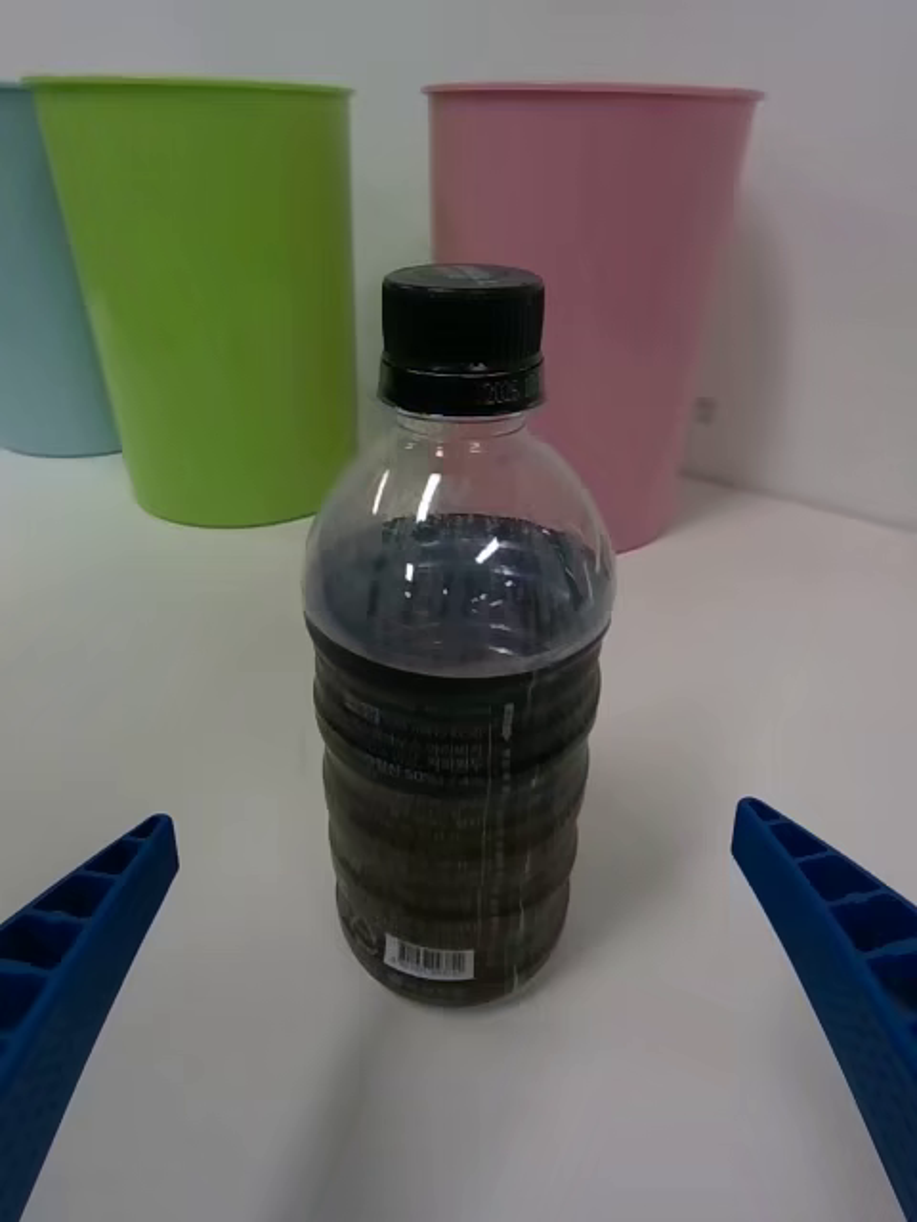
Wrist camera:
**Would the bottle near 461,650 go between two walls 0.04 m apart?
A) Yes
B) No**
B

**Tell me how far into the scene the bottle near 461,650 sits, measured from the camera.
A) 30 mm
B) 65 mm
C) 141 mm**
C

